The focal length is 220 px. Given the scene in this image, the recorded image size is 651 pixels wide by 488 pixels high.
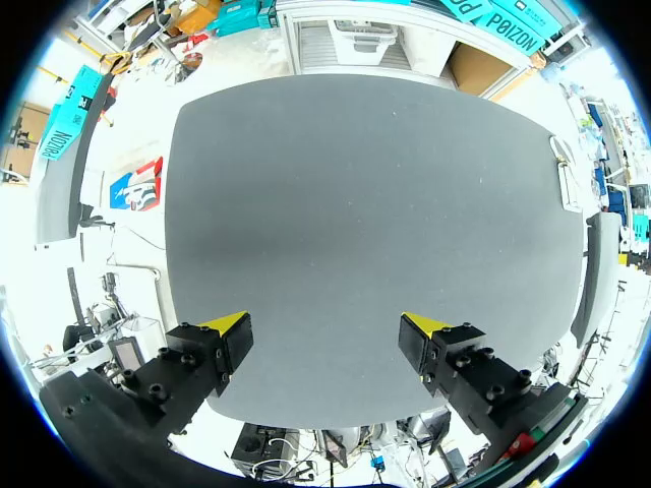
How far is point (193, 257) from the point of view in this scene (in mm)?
314

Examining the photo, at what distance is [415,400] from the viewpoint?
32.9 cm

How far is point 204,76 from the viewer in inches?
39.66

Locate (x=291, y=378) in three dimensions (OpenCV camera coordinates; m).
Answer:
(-0.060, 0.244, 0.325)

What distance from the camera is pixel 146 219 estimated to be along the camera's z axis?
1.10 metres

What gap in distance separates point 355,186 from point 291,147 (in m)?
0.12

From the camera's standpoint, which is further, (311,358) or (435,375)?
(311,358)

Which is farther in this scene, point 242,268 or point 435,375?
point 242,268

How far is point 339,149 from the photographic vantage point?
0.31 metres

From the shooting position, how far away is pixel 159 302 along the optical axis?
111.7 cm

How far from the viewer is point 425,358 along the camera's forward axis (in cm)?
7.8

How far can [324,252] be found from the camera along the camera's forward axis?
31.4 centimetres

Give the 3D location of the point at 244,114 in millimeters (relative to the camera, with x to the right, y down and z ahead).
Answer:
(-138, -219, 304)

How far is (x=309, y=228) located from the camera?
31.3 centimetres

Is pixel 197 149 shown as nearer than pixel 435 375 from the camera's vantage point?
No

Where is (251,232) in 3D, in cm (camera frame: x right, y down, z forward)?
(-11.1, -1.5, 31.3)

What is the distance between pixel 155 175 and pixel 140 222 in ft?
1.14

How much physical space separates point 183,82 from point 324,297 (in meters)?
1.81

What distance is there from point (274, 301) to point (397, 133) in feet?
1.09

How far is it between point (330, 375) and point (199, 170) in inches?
16.53

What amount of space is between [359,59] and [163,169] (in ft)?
4.52
